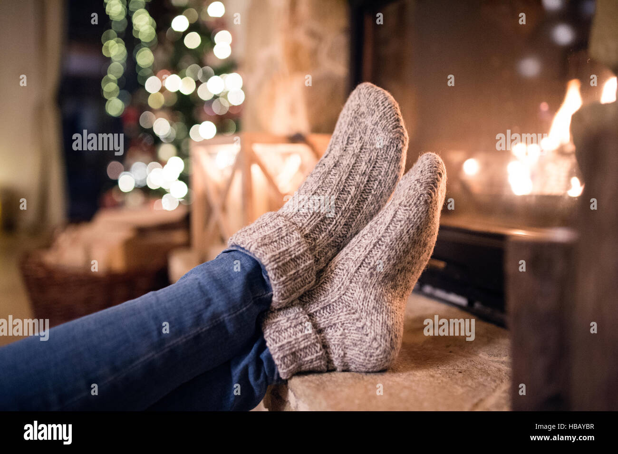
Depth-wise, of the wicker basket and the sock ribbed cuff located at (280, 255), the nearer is the sock ribbed cuff.
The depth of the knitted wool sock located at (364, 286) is 57 cm.
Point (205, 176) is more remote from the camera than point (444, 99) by 36 cm.
